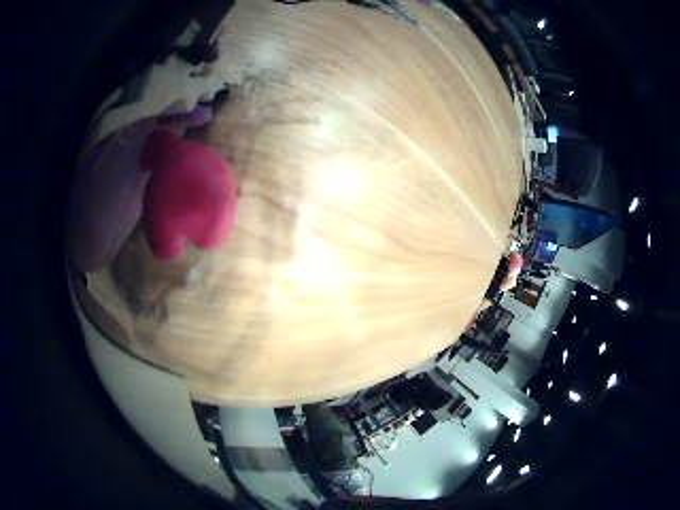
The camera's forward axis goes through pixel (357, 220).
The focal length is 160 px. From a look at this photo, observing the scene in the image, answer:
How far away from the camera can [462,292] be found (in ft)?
0.788

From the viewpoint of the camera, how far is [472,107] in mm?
126

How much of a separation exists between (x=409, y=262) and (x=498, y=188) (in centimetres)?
23.5

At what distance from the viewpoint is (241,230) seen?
0.069 m

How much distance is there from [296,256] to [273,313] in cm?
4.5

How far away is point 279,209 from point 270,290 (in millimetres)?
49

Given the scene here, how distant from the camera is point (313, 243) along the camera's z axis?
8.9 cm

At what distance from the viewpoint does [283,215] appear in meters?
0.077

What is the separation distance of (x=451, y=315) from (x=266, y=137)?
0.366 m

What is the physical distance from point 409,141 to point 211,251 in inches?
5.49

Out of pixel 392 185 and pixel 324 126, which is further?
pixel 392 185

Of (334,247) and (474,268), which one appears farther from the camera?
(474,268)

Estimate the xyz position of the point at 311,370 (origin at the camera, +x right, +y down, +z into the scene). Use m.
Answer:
(-0.045, 0.142, 0.124)

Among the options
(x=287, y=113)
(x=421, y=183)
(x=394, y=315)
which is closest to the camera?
(x=287, y=113)

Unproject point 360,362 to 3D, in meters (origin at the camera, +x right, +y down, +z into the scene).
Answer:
(0.005, 0.158, 0.156)

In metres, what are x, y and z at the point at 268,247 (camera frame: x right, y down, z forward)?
(-0.047, 0.009, 0.078)

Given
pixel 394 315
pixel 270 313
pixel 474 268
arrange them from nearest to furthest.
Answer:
pixel 270 313
pixel 394 315
pixel 474 268

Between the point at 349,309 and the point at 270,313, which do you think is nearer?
the point at 270,313

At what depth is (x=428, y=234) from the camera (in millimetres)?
138

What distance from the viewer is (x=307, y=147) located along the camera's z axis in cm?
7.3

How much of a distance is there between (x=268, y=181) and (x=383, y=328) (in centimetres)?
16.8

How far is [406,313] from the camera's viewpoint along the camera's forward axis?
0.163 meters

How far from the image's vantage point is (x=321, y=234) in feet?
0.296
